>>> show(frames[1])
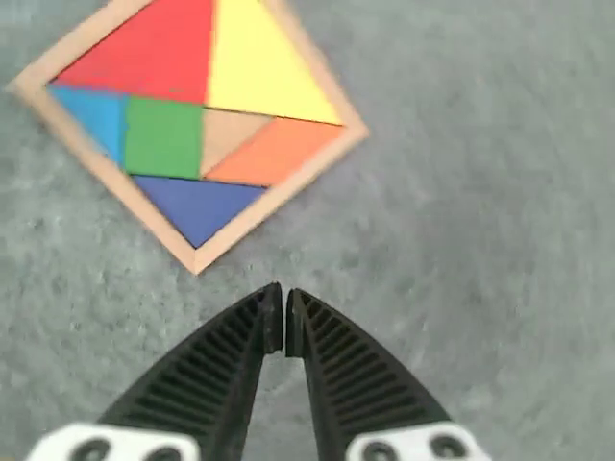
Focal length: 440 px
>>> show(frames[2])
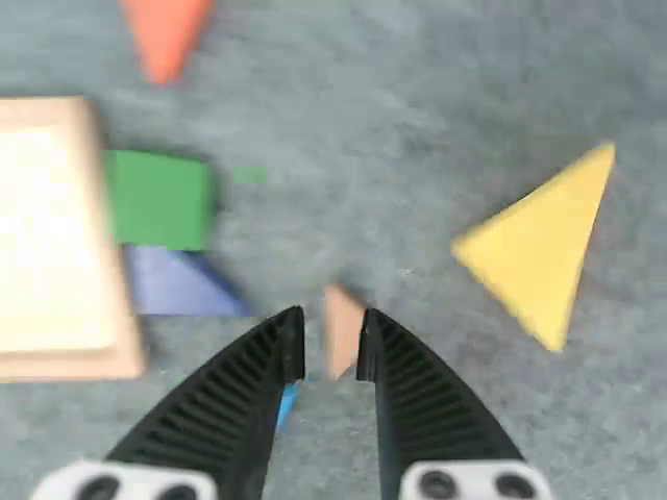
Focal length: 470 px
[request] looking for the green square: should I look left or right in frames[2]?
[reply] left
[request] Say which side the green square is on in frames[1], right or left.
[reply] left
